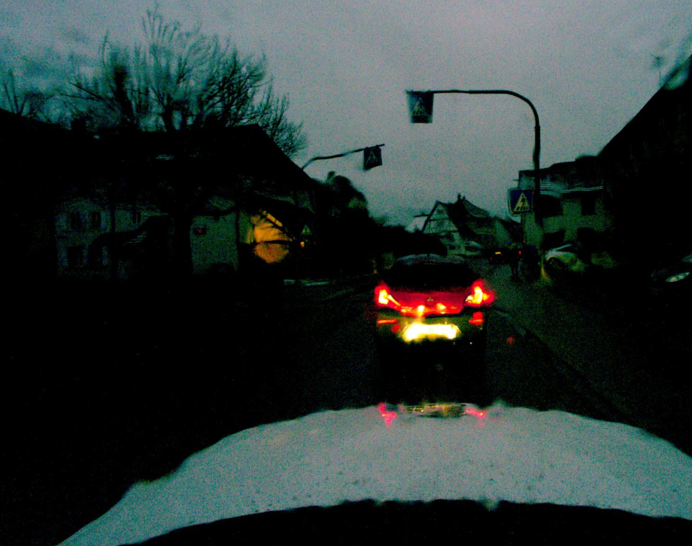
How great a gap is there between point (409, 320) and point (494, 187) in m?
7.80

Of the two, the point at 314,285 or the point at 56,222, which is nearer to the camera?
the point at 314,285

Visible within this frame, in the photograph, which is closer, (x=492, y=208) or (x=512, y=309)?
(x=512, y=309)

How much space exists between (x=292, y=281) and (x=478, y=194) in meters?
12.1

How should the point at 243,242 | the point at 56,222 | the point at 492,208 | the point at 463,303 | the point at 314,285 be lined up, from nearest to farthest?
the point at 463,303, the point at 492,208, the point at 314,285, the point at 243,242, the point at 56,222

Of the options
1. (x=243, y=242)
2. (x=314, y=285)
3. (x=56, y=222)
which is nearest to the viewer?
(x=314, y=285)

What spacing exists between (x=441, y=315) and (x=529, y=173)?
1458 inches

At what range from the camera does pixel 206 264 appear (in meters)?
26.5

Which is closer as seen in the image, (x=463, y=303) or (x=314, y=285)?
(x=463, y=303)

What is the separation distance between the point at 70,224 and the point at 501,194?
28585 millimetres

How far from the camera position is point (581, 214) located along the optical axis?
105 feet

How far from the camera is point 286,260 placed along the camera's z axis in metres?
26.1

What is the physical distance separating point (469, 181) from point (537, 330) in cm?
605

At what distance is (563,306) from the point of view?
910 centimetres

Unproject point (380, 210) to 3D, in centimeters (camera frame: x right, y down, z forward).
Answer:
(276, -467, 3110)

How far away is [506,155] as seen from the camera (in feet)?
37.3

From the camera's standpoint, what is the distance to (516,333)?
7001mm

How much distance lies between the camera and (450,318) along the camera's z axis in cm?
544

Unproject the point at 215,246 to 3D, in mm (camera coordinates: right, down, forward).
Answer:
(-7329, -1585, 26392)

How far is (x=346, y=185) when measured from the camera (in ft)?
190

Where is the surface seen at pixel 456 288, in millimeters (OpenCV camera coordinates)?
(1537, 214, 5500)

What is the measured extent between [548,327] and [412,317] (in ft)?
10.3

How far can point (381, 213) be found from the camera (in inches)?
1230
